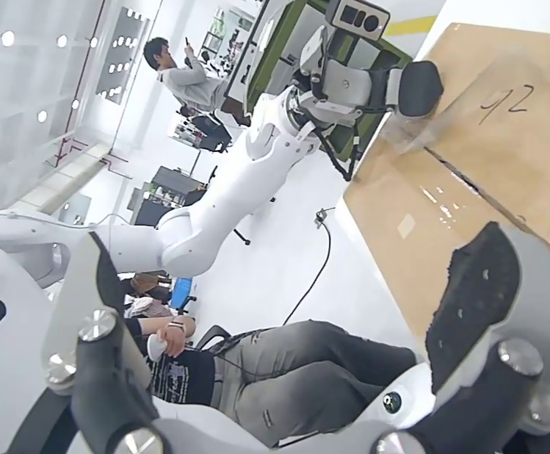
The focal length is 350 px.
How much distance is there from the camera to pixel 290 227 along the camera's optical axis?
285.2cm

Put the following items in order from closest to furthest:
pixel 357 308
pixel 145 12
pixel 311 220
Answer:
pixel 357 308 → pixel 311 220 → pixel 145 12

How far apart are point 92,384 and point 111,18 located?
763.6cm

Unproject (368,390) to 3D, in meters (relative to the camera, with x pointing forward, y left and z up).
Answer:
(0.991, -0.263, -0.469)

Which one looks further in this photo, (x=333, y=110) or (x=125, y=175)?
(x=125, y=175)

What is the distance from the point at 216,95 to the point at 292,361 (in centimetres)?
261.8

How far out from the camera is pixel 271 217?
333.8 cm

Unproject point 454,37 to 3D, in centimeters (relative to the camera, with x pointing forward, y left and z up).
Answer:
(34.9, -18.8, 19.8)

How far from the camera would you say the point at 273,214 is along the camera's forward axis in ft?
10.877

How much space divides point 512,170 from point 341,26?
256 millimetres

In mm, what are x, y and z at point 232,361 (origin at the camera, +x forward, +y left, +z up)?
(1187, 148, -452)

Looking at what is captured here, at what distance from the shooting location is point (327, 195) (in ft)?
8.056

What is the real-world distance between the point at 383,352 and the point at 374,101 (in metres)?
0.939

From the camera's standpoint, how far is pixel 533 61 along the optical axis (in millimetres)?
249

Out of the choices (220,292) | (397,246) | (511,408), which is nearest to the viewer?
(511,408)

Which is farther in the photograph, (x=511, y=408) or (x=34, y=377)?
(x=34, y=377)

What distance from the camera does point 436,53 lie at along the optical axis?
370mm

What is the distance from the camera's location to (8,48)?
4766 millimetres

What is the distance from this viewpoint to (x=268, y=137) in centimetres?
48.9

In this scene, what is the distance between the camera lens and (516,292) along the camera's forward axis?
0.234 ft

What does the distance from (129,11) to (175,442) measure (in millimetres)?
7638

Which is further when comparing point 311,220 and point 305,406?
point 311,220

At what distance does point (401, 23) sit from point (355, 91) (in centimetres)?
240.5
